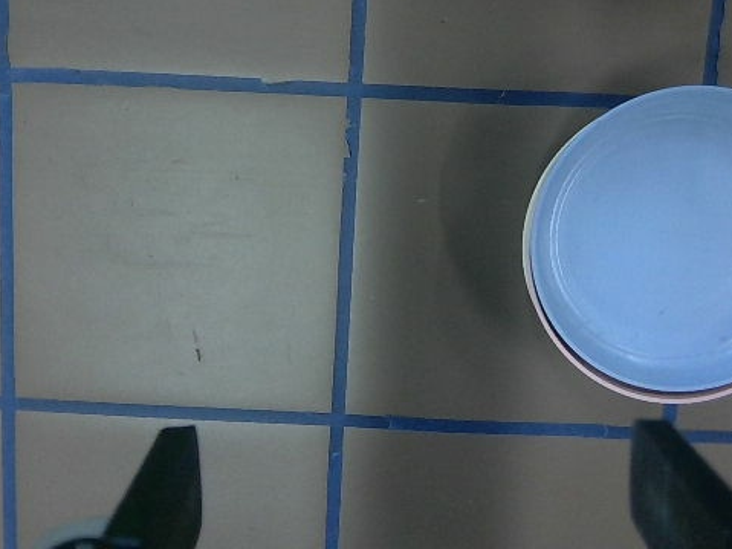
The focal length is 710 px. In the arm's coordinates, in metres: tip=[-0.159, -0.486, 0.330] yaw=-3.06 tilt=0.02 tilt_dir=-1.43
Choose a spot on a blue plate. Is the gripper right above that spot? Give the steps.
Blue plate: at (685, 239)
Spot straight below the gripper: (377, 222)
Error right in the image: about 0.214 m
Error up in the image: about -0.014 m
Image right, in the arm's axes = (cos(yaw), sin(yaw)) = (cos(-3.06), sin(-3.06)) = (-0.997, -0.082)
Image up, in the arm's axes = (-sin(yaw), cos(yaw)) = (0.082, -0.997)
Move = error right * image right + error up * image up = 0.214 * (-0.997, -0.082) + (-0.014) * (0.082, -0.997) = (-0.215, -0.004) m
Target = tip + move = (-0.159, -0.486) + (-0.215, -0.004) = (-0.374, -0.490) m
Distance to move = sqrt((-0.215)^2 + (-0.004)^2) = 0.215 m
Lined up (within 0.02 m)? 0.215 >= 0.02, so no
